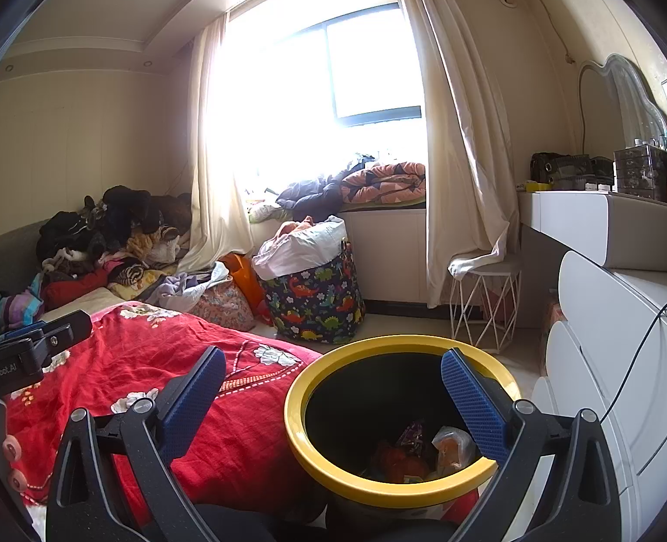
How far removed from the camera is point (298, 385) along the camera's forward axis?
0.301 m

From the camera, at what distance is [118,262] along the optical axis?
1378mm

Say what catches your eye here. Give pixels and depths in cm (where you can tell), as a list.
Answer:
- white dresser [596, 338]
- dinosaur-print basket [318, 304]: 127.9 cm
- white wire stool [483, 304]

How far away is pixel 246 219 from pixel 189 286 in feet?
2.158

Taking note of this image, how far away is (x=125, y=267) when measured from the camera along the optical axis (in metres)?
1.397

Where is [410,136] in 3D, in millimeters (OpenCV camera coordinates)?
(620, -1087, 1890)

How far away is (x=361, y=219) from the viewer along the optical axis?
1.521 m

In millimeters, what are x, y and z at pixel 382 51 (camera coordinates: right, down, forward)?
(433, -1951, 1744)

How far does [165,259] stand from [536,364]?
2274mm

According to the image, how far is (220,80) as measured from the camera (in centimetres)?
163.2

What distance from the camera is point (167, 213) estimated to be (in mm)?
1678

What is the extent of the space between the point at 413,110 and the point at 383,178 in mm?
924

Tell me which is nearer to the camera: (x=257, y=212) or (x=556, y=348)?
(x=556, y=348)

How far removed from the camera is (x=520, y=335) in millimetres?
1117

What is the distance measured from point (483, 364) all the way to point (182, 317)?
24.43 inches

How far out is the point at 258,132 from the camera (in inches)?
85.99

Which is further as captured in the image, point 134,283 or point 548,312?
point 134,283

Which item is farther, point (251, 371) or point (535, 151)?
point (535, 151)
